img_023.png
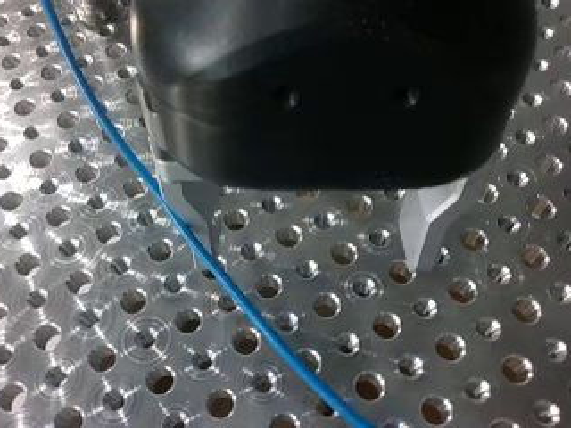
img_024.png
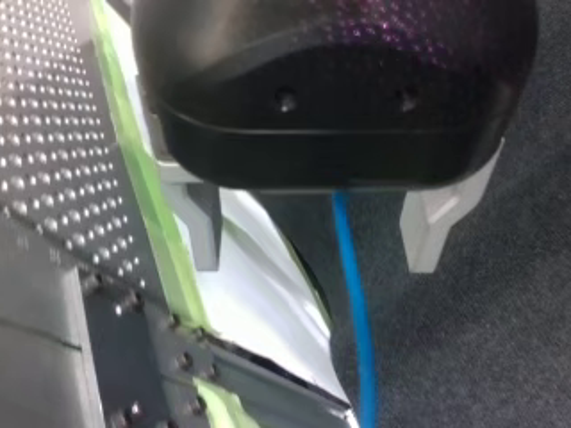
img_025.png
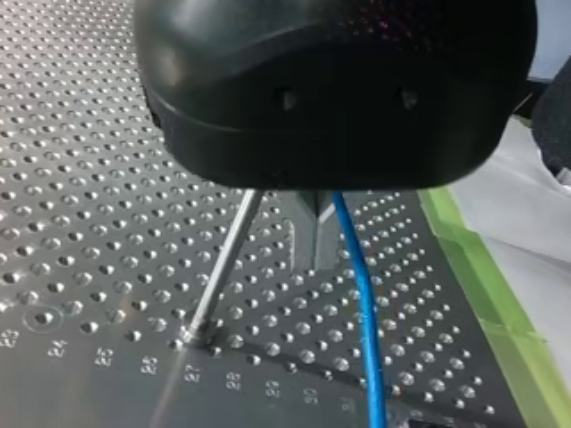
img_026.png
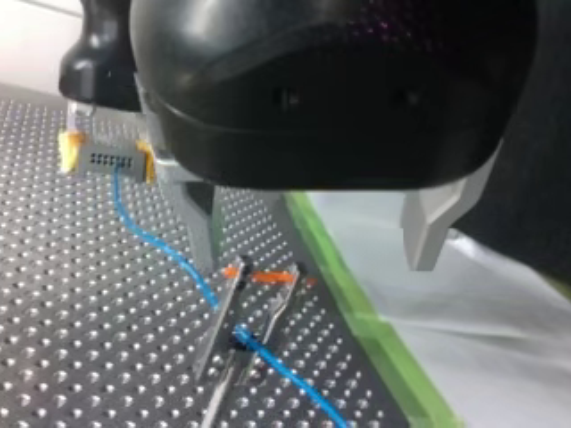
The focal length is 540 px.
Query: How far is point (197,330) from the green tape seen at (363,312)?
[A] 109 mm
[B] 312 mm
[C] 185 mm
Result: [C] 185 mm
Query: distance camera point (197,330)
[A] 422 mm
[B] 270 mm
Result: [A] 422 mm
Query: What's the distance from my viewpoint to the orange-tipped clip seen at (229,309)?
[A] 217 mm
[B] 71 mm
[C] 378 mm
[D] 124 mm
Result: [A] 217 mm
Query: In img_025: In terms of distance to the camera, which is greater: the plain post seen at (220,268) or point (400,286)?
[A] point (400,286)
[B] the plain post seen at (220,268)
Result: [A] point (400,286)
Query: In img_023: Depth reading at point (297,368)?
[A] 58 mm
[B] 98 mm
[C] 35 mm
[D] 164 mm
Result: [D] 164 mm
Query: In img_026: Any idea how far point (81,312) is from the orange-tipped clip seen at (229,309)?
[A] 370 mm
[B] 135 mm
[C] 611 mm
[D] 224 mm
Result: [D] 224 mm
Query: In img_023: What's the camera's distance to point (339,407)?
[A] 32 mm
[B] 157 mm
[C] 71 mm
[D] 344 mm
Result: [B] 157 mm
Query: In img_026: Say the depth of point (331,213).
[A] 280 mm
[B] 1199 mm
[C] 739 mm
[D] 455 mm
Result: [C] 739 mm
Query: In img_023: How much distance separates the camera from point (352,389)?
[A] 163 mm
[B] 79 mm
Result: [A] 163 mm
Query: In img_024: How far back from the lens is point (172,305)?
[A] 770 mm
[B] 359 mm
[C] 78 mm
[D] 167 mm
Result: [B] 359 mm
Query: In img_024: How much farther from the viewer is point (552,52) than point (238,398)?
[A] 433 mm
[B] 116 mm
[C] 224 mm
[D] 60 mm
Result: [A] 433 mm
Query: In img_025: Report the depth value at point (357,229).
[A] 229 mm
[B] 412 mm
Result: [B] 412 mm
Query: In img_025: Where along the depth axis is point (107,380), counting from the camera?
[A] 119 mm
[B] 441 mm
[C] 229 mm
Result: [C] 229 mm
